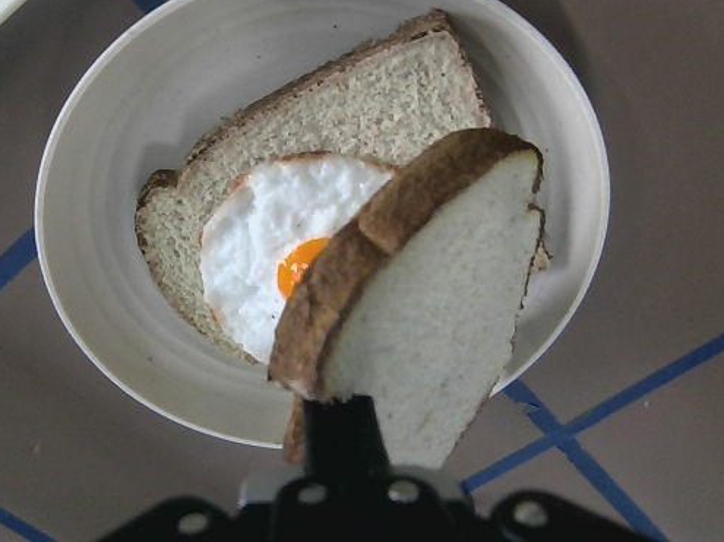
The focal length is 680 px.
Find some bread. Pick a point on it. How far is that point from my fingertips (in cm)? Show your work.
Where the fingertips would meet: pixel (338, 440), depth: about 16.0 cm
Bread: pixel (402, 316), depth: about 15.1 cm
Ahead = object depth - fingertip depth = 15.1 - 16.0 = -0.9 cm
Right of the fingertips: about 1.4 cm
Down from the fingertips: about -3.1 cm
Total distance = sqrt(ahead^2 + right^2 + down^2) = sqrt((-0.9)^2 + 1.4^2 + (-3.1)^2) = 3.5 cm
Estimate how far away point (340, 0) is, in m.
0.210
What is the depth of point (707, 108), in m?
0.248
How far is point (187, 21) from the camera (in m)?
0.201
